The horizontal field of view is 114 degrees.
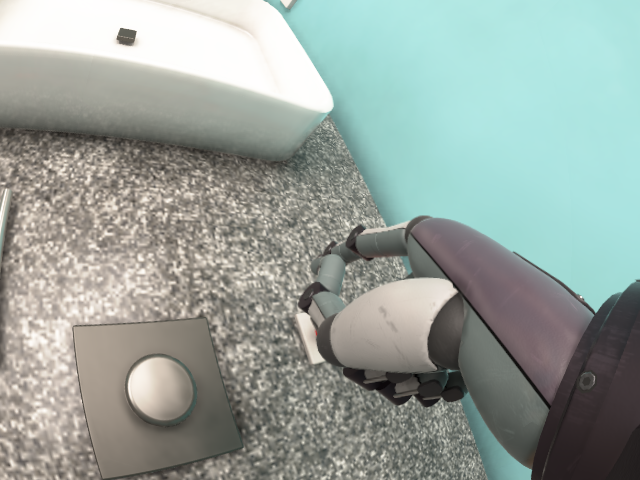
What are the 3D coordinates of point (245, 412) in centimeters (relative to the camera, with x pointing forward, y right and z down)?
(20.6, -5.4, 12.5)

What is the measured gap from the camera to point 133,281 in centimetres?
20.7

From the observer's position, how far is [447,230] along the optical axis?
104mm

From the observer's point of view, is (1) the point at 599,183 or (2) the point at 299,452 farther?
(1) the point at 599,183

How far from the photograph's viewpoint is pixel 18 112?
17.3cm

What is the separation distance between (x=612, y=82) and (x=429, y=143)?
0.279 meters

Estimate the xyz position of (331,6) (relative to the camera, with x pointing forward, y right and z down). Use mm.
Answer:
(603, 27, -539)

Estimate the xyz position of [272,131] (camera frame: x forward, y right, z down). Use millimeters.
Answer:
(328, -51, -117)

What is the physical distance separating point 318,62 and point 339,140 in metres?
0.254

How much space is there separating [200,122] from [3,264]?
0.216m

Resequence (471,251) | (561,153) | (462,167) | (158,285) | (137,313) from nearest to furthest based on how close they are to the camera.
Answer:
1. (471,251)
2. (137,313)
3. (158,285)
4. (561,153)
5. (462,167)

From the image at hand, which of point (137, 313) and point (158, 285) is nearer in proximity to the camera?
point (137, 313)

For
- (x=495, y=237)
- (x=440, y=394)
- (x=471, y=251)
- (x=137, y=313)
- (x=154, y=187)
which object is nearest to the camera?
(x=471, y=251)

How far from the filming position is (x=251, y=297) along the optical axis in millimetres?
264

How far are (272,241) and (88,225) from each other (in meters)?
0.172

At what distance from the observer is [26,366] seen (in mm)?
128

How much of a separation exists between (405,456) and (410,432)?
0.028 meters

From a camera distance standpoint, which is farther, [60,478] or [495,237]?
[495,237]

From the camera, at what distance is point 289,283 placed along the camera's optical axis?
297mm

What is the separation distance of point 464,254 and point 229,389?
19.3 cm

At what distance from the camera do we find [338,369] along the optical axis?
10.85 inches

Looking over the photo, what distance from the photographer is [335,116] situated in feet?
1.932

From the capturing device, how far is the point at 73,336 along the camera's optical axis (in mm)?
154
